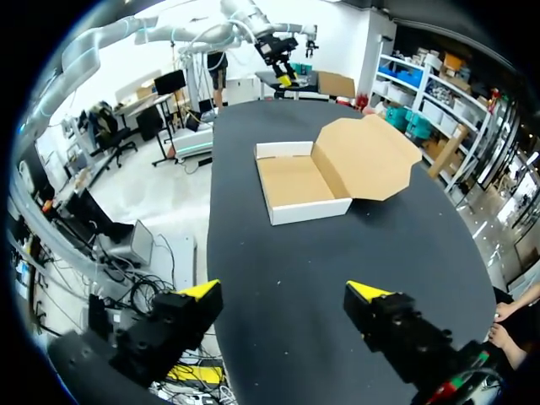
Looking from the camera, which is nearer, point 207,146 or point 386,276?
point 386,276

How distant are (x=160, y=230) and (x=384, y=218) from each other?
1.391 meters

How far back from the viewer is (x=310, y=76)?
116.1 centimetres

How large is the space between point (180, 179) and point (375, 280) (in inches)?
68.40

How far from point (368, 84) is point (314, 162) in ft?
12.043

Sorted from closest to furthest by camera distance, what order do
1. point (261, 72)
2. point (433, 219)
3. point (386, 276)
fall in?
point (386, 276) → point (433, 219) → point (261, 72)

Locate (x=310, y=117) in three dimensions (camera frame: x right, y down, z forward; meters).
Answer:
(0.111, -0.397, 0.625)

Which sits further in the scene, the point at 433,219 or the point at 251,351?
the point at 433,219

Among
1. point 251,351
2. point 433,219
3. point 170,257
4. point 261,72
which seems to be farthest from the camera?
point 261,72

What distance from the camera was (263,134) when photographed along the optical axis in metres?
0.506

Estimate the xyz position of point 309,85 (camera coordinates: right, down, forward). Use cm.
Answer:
(21.7, -106.5, 113.9)

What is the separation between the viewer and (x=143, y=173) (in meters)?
1.558

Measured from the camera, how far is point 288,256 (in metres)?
0.269

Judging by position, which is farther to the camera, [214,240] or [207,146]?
[207,146]

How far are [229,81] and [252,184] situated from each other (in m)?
2.778

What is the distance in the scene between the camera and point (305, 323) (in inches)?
8.15

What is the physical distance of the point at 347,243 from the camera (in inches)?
11.31

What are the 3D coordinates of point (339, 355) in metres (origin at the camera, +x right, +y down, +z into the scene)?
(0.078, 0.189, 0.176)

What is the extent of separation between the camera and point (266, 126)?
0.544 metres

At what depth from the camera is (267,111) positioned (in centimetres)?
64.4

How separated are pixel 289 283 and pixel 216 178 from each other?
27.6cm

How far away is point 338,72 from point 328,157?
3.631 meters

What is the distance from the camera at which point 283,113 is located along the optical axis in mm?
636
